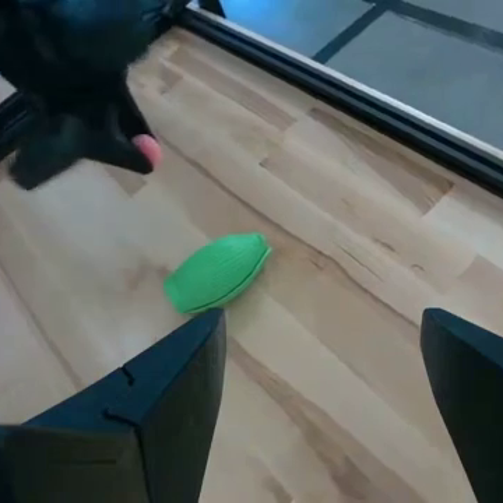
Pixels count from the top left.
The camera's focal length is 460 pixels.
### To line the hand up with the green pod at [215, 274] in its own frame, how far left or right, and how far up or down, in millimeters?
72 mm left / 85 mm down

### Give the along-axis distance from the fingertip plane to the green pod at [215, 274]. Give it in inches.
approximately 9.1 in

